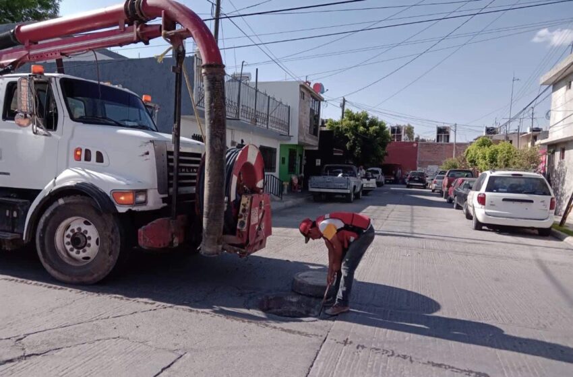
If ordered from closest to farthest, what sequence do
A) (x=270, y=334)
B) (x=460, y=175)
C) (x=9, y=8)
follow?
1. (x=270, y=334)
2. (x=9, y=8)
3. (x=460, y=175)

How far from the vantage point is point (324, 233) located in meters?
4.56

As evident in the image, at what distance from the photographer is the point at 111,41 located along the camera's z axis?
6188mm

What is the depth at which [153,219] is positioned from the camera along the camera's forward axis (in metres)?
5.67

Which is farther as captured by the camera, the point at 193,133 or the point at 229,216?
the point at 193,133

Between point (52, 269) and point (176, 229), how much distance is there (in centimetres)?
171

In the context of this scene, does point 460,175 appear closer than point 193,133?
No

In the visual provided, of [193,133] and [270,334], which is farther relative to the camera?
[193,133]

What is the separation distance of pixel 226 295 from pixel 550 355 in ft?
11.5

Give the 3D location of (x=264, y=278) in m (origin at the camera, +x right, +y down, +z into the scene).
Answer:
(-0.32, 1.30, 6.21)

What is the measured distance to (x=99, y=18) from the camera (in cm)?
612

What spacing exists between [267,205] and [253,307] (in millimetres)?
1482

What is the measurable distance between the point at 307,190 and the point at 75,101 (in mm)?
21881

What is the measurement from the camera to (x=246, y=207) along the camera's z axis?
209 inches

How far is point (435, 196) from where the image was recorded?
30500 mm

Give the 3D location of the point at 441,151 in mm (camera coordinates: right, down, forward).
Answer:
(24080, -5798, 66500)

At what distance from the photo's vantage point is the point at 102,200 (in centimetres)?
507

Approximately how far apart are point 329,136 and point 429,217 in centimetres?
1712

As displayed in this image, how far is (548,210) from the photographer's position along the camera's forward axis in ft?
36.8

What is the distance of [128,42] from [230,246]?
131 inches

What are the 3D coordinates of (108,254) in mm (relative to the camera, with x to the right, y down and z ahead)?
(-2190, 815, 5270)

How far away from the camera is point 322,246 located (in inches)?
348

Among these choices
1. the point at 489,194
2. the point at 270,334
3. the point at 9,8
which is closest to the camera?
the point at 270,334
